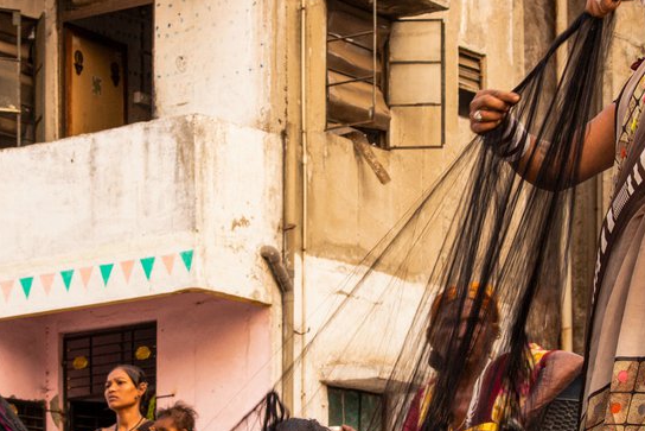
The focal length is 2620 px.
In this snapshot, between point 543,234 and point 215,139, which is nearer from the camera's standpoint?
point 543,234

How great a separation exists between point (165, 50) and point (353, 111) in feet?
5.64

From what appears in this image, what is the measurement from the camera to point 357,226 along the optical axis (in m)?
22.2

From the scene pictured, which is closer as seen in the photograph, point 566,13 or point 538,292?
point 538,292

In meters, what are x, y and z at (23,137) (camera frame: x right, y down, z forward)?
(-2.71, -0.71, 23.71)

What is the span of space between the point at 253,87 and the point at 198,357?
2278 mm

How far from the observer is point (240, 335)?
70.1 ft

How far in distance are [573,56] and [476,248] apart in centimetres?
54

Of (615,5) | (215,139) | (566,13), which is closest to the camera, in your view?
(615,5)

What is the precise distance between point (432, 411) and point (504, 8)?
19.4 m

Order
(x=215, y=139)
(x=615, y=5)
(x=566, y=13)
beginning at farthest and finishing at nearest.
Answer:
(x=566, y=13) > (x=215, y=139) > (x=615, y=5)

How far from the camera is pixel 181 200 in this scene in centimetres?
2060

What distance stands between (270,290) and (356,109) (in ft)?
7.45

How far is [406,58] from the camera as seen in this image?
76.8 feet

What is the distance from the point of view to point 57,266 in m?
21.5

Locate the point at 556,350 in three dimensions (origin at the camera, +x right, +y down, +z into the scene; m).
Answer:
(0.59, 0.34, 6.55)

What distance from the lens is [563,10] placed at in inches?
1049

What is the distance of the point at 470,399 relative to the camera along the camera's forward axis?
6352mm

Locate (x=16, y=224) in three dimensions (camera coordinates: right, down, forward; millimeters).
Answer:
(-2565, 79, 21936)

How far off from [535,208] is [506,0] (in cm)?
1915

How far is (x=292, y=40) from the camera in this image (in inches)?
862

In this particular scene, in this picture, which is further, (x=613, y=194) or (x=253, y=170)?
(x=253, y=170)

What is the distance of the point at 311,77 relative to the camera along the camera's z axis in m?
22.1
